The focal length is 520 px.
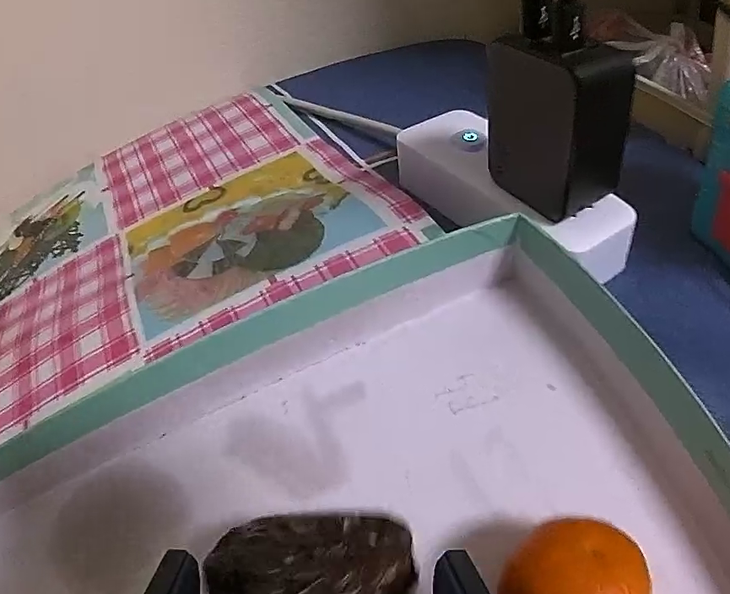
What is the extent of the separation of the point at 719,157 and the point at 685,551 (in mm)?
166

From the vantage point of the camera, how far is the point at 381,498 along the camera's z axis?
144mm

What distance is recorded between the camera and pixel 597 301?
0.514ft

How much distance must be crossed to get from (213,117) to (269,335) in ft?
0.81

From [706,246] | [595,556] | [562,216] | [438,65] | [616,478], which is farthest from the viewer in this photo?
[438,65]

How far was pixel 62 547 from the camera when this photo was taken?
0.14 meters

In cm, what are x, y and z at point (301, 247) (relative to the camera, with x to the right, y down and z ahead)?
(-2.7, -2.1, 22.2)

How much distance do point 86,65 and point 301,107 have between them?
0.17 meters

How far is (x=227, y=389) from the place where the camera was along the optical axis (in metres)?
0.17

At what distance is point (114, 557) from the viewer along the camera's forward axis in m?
0.14

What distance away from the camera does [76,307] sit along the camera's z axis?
23.1cm

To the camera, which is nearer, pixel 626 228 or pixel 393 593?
pixel 393 593

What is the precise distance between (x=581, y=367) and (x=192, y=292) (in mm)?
157

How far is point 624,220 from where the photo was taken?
193 millimetres

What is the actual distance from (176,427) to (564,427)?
0.13 metres

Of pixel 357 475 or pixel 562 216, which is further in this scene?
pixel 562 216

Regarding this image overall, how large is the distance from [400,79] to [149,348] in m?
0.28

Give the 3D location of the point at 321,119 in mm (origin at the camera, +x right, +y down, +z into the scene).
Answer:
(-26, -119, 331)

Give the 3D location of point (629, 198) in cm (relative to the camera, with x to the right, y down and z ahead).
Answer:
(13.6, -5.8, 24.3)

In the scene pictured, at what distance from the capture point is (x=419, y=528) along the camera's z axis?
0.14 metres

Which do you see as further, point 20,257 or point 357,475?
point 20,257

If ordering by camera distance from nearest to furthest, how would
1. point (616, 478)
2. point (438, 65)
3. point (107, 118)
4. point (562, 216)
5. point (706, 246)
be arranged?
point (616, 478)
point (562, 216)
point (706, 246)
point (107, 118)
point (438, 65)

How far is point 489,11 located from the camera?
436 millimetres
